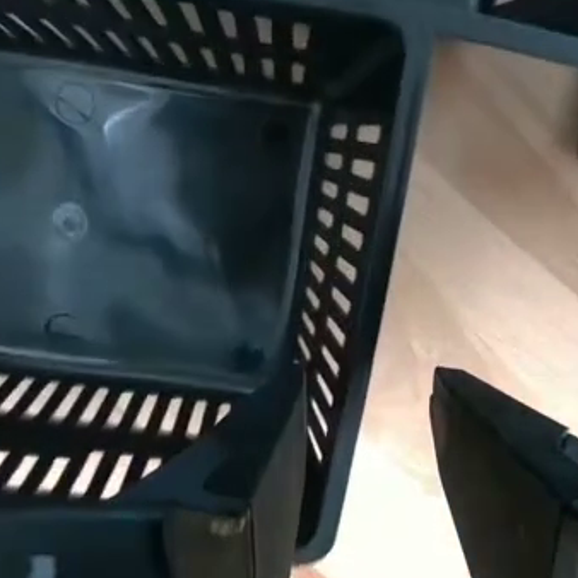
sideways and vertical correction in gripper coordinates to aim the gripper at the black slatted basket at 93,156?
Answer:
Move the gripper 74 mm left and 36 mm up.
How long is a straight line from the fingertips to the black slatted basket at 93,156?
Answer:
It's 101 mm.
